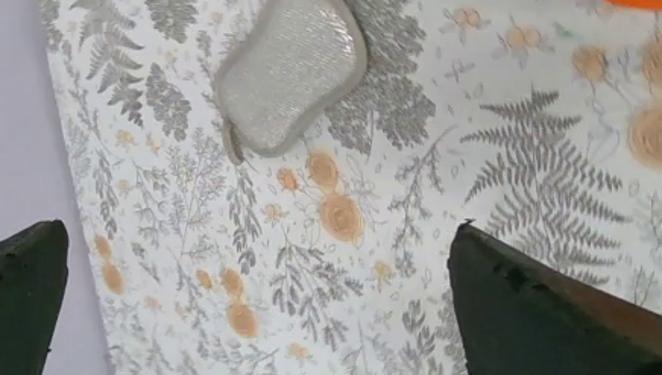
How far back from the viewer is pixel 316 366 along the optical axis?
60.3 cm

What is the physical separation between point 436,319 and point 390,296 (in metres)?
0.04

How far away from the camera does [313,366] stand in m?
0.61

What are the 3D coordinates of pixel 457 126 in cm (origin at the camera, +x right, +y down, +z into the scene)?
(8.3, -4.1, 44.3)

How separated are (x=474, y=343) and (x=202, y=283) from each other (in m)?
0.55

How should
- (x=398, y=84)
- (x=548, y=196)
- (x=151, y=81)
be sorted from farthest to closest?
1. (x=151, y=81)
2. (x=398, y=84)
3. (x=548, y=196)

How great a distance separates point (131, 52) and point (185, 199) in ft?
0.49

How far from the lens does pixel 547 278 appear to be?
0.11 m

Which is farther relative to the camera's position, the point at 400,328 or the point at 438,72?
the point at 400,328

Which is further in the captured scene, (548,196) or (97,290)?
(97,290)

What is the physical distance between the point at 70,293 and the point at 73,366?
0.09m

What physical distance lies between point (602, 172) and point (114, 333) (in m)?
0.61

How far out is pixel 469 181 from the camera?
453mm

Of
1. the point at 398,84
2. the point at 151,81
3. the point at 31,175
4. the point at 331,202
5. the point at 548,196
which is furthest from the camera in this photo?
the point at 31,175

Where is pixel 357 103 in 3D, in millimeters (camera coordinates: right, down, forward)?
(18, -61, 480)

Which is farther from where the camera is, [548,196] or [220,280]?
[220,280]

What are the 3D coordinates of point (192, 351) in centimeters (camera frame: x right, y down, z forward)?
(-15.2, 17.8, 70.9)

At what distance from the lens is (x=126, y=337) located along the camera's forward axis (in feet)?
2.55

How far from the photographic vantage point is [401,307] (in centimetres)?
52.4

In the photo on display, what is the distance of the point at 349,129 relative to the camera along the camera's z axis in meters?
0.49

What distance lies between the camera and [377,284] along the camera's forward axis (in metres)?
0.53

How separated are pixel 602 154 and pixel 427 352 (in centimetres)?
21.3

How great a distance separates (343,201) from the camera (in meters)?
0.52
